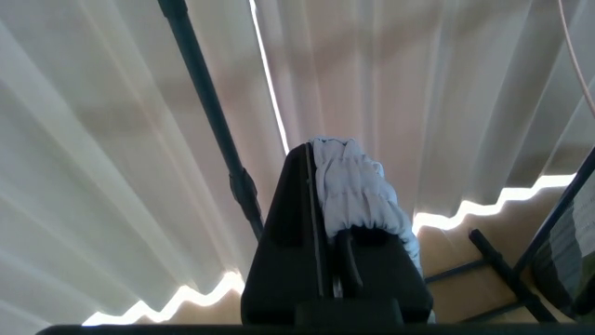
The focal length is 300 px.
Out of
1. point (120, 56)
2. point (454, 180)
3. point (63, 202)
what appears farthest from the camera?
point (454, 180)

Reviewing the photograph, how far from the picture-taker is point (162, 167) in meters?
0.634

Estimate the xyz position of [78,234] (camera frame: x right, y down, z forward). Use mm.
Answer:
(-519, 163, 718)

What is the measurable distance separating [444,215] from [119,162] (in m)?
0.995

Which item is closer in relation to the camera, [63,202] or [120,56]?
[120,56]

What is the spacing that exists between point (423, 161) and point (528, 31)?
0.358m

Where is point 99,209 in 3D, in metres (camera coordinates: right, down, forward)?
(-0.443, 0.097, 0.678)

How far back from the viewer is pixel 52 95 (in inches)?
19.38

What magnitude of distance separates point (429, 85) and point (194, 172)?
0.538 meters

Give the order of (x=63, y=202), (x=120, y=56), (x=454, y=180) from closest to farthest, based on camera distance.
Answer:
(x=120, y=56) → (x=63, y=202) → (x=454, y=180)

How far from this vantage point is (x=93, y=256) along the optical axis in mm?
783

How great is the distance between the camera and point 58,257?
756mm

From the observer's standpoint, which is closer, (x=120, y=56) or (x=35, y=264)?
(x=120, y=56)

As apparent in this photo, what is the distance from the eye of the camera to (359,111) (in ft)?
2.103

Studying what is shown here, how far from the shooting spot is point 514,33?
1.965 feet

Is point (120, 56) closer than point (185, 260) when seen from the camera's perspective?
Yes

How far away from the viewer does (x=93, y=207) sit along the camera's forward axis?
2.197 ft

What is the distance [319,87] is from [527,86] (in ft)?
1.719

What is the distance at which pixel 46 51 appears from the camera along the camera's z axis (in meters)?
0.449

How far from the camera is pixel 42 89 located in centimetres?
48.4

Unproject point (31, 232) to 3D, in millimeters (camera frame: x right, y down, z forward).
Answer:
(-601, 149, 680)

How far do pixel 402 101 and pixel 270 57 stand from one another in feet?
1.013

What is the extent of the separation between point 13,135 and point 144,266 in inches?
18.77
